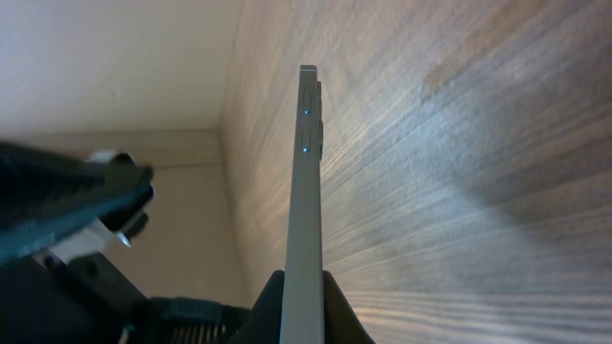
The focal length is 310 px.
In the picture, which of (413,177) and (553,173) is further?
(413,177)

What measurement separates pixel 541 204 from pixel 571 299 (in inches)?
1.70

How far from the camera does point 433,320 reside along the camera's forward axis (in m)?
0.215

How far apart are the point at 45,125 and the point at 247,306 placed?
0.649m

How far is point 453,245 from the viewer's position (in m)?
0.194

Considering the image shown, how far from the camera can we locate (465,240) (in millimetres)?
185

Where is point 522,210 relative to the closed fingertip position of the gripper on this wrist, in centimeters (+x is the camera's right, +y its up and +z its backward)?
(11.0, 1.5, -5.9)

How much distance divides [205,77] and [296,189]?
2.318ft

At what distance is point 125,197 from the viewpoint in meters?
0.114

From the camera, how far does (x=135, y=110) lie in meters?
0.764

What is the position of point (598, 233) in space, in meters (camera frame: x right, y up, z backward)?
(0.122, -0.026, -0.127)

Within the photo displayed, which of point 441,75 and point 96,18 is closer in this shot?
point 441,75

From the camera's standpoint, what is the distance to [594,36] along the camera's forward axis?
0.402 ft

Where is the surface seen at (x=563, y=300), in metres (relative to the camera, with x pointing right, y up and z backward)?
(0.120, -0.059, -0.141)

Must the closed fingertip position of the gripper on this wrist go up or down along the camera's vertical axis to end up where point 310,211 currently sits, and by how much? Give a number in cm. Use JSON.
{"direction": "up", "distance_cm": 2.5}

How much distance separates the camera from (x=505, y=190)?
16.0 cm

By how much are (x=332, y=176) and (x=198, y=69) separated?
50.1 cm

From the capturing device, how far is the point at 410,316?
23.6 cm

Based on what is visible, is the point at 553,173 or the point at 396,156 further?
the point at 396,156

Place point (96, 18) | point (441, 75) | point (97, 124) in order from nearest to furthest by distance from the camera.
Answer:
point (441, 75), point (96, 18), point (97, 124)

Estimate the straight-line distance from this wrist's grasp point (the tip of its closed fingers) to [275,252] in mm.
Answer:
447

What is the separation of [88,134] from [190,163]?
0.261m

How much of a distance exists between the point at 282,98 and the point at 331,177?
161 mm

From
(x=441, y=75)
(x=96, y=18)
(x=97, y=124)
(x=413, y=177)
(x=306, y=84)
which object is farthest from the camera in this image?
(x=97, y=124)

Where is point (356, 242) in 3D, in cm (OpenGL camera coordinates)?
(5.1, -6.8, -29.5)

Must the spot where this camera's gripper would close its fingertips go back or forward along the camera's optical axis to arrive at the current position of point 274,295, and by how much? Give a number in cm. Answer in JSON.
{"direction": "back", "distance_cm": 2.1}

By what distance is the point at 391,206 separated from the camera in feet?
0.799
